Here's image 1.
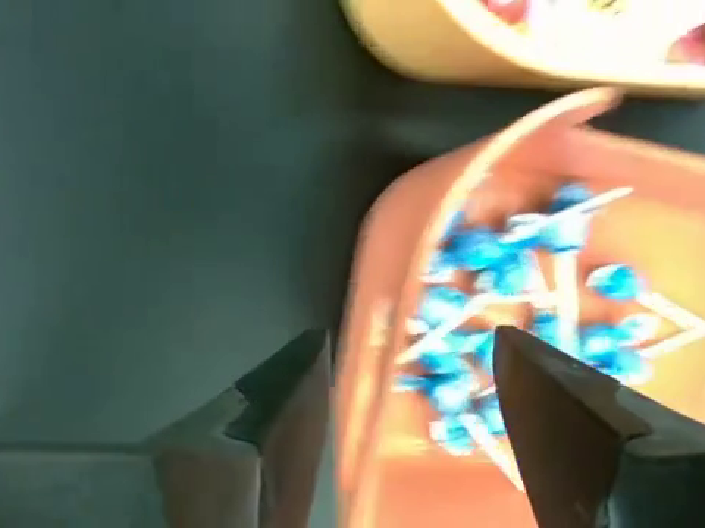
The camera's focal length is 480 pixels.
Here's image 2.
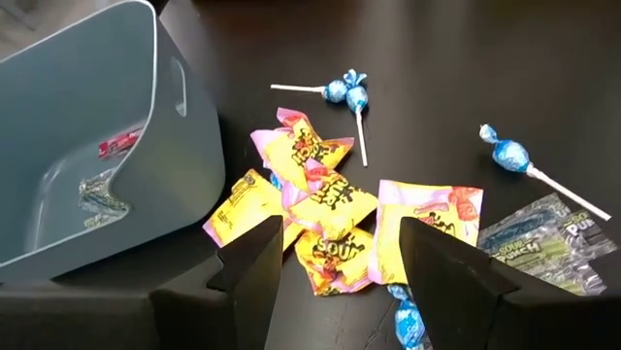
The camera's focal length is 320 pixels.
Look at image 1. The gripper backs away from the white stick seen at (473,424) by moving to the left.
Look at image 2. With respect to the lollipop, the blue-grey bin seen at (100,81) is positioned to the left in the frame.
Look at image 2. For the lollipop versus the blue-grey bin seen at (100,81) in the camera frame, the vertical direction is down.
